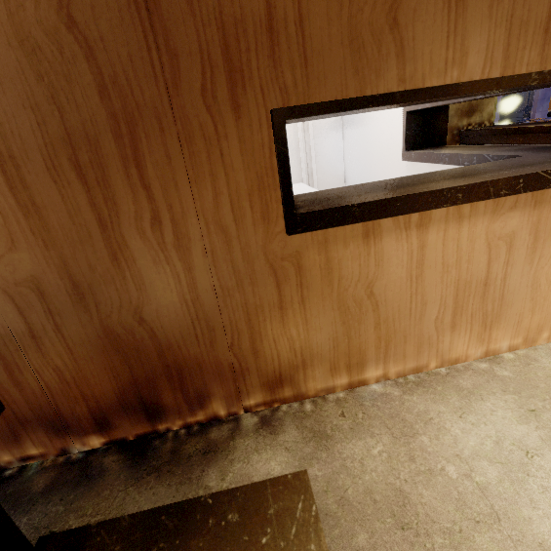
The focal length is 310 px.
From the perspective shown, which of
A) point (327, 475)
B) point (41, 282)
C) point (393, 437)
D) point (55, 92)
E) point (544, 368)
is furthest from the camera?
point (544, 368)

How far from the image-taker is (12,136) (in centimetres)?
121

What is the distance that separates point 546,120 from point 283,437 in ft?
87.0

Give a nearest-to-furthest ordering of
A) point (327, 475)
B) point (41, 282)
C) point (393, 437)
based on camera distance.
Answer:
point (41, 282)
point (327, 475)
point (393, 437)

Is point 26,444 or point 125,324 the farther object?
point 26,444

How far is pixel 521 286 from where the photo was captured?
193 cm

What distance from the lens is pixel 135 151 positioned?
4.28 ft

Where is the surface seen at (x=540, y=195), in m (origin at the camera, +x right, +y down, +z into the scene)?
(1.45, -0.44, 1.71)

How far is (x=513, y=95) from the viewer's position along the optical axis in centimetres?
2634

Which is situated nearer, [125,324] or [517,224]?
[125,324]

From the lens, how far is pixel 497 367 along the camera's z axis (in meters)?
2.03

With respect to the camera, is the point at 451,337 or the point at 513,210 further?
the point at 451,337

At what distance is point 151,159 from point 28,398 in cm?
144

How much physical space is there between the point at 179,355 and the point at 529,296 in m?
2.16

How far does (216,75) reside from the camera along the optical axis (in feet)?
4.10

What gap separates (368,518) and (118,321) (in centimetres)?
146

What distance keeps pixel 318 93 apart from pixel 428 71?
1.66 ft

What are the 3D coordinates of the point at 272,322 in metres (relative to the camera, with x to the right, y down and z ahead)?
(-0.02, 0.26, 1.74)

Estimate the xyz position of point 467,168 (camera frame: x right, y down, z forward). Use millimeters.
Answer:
(1206, -675, 1962)

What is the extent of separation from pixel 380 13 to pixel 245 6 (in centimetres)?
55

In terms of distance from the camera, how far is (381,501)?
4.61 feet

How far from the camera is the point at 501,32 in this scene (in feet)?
4.47

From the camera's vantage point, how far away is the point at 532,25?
1.37 m
